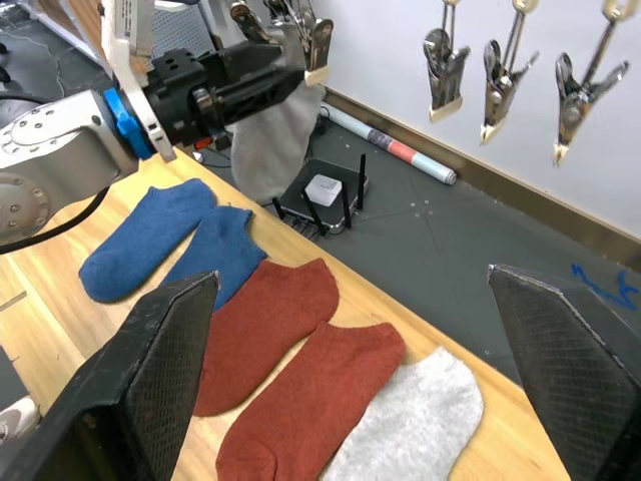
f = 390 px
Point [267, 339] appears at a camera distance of 0.36 metres.
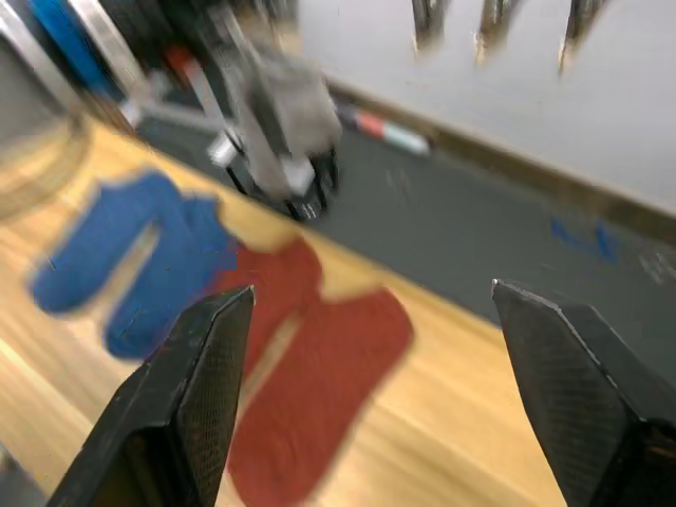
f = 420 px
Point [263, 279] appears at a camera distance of 0.37 metres.
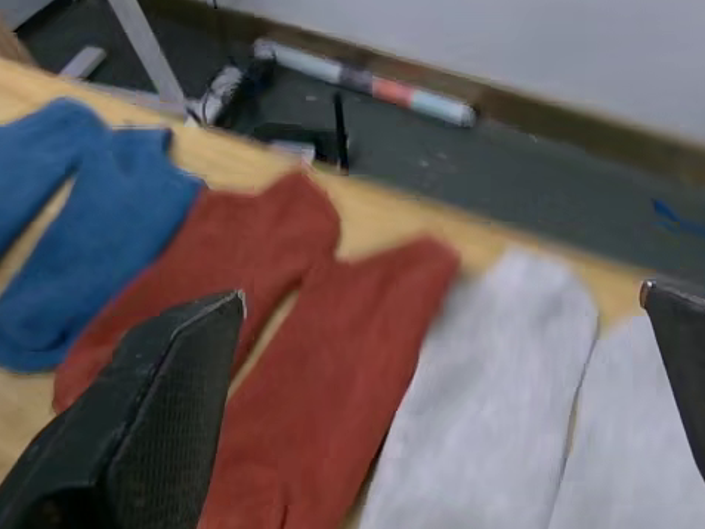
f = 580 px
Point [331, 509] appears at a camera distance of 0.25 metres.
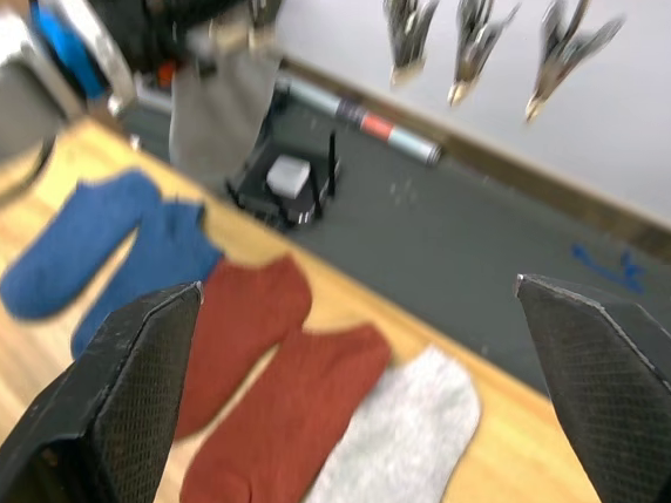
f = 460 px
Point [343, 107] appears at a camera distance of 1.31 metres.
